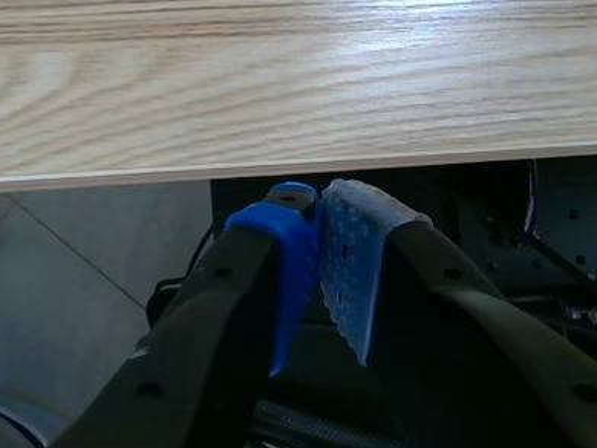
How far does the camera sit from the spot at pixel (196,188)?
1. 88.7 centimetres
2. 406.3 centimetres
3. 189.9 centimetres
1
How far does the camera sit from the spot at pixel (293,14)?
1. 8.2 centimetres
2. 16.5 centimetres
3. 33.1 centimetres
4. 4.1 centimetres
2
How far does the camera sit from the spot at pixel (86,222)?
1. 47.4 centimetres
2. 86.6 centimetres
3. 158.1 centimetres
2
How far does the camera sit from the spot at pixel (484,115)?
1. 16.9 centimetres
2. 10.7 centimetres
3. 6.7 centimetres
1
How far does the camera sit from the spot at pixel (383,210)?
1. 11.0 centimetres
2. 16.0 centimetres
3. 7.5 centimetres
1
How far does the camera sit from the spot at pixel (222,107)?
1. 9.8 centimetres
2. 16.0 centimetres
2
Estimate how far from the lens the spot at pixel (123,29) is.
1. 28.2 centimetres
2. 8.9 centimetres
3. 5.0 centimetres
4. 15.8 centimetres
4
